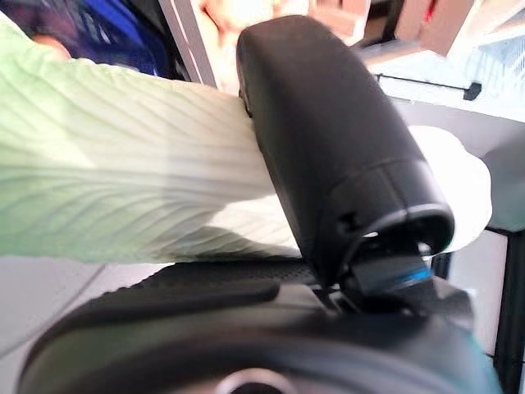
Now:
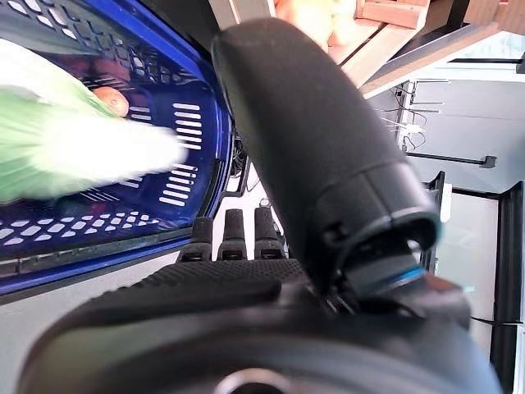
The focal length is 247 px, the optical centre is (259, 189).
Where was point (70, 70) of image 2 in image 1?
[15, 18]
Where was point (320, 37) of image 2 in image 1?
hidden
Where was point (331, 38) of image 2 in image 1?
hidden
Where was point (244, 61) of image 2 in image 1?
on the gripper
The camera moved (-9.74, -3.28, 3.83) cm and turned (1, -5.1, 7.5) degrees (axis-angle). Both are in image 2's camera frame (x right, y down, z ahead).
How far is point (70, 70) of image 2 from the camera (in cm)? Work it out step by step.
Match in image 1: (15, 18)
Lens distortion: too large to triangulate
Depth by eye ≈ 40.2 cm
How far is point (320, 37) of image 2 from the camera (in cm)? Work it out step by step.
Match in image 1: hidden, so can't triangulate
Depth by eye ≈ 36.9 cm
